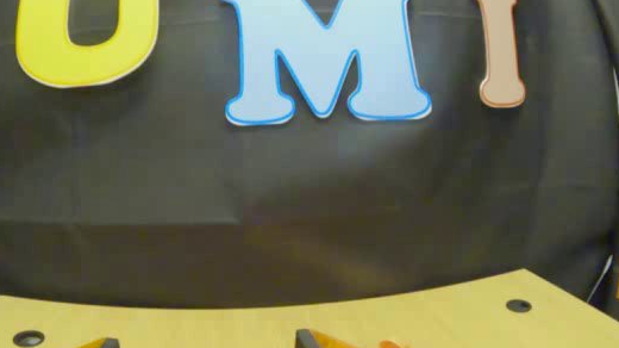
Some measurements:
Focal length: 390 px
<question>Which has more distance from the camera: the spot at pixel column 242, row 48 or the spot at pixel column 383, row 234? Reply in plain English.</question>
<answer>Comparing the spot at pixel column 242, row 48 and the spot at pixel column 383, row 234, the more distant object is the spot at pixel column 383, row 234.</answer>
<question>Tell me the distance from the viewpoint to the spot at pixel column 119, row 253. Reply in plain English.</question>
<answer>Looking through the camera, the spot at pixel column 119, row 253 is about 694 mm away.</answer>
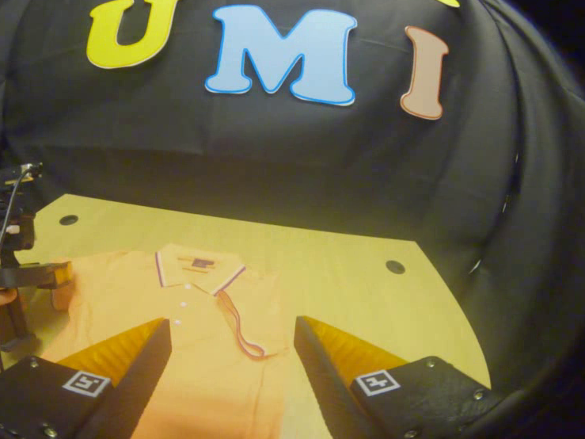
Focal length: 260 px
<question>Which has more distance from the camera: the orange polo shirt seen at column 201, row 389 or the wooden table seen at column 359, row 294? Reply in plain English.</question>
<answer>Comparing the orange polo shirt seen at column 201, row 389 and the wooden table seen at column 359, row 294, the more distant object is the wooden table.</answer>
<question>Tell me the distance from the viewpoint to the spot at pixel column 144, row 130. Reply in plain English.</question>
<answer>Looking through the camera, the spot at pixel column 144, row 130 is about 526 mm away.</answer>
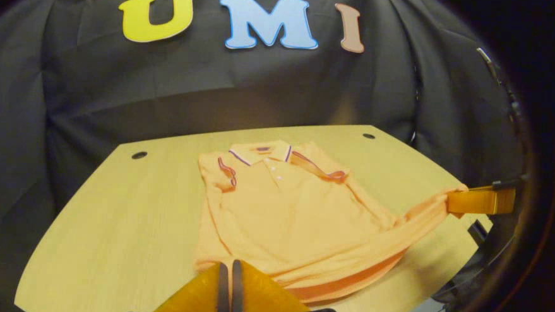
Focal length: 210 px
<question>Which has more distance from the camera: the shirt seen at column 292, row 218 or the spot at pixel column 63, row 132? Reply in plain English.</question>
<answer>Comparing the shirt seen at column 292, row 218 and the spot at pixel column 63, row 132, the more distant object is the spot at pixel column 63, row 132.</answer>
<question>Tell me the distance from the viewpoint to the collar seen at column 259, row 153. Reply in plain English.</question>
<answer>Looking through the camera, the collar seen at column 259, row 153 is about 602 mm away.</answer>
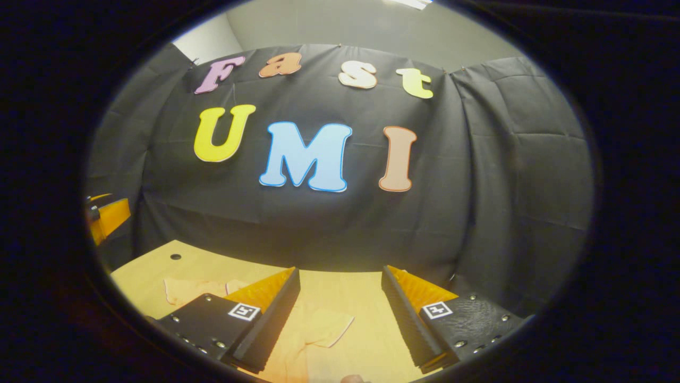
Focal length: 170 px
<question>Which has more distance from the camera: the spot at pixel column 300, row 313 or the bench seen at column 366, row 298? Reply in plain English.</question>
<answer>Comparing the spot at pixel column 300, row 313 and the bench seen at column 366, row 298, the more distant object is the bench seen at column 366, row 298.</answer>
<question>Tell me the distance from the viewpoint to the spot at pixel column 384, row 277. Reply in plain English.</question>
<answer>Looking through the camera, the spot at pixel column 384, row 277 is about 132 mm away.</answer>
